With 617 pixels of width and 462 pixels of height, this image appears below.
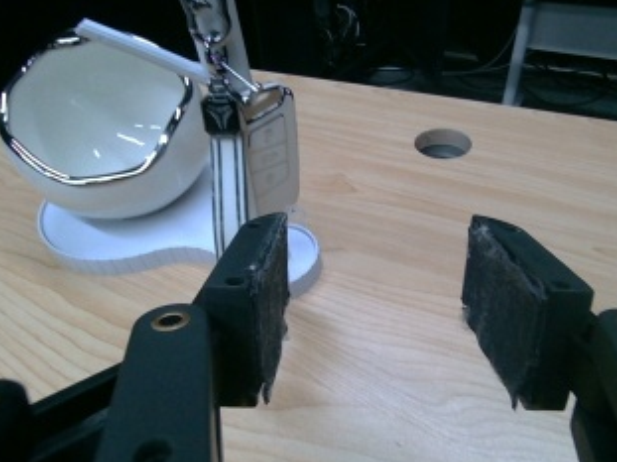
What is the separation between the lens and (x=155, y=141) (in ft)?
1.185

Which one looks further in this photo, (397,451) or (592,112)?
(592,112)

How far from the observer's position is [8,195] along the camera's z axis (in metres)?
0.409

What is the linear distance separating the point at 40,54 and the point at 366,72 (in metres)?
1.773

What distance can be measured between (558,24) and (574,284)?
5.289 feet

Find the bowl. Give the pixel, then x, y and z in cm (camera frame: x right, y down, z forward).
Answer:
(96,123), at (-16.5, -8.4, 35.0)

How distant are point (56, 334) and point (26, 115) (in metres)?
0.151

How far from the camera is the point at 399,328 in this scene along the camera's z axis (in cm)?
24.7

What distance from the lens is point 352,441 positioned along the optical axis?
0.674 feet

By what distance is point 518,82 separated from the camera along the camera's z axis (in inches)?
58.58

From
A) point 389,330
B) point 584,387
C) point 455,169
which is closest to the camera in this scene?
point 584,387

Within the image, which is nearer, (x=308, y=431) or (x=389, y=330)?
(x=308, y=431)

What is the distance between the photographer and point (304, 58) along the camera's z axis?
1.624m

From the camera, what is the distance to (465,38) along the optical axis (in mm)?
1924

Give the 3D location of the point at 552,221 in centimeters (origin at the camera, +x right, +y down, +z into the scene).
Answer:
(17.2, -0.7, 29.0)

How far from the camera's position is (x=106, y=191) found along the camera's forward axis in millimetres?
282

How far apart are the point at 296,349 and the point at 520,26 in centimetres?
152.1

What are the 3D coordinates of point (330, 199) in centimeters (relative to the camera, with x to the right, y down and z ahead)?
(1.8, -2.5, 34.1)
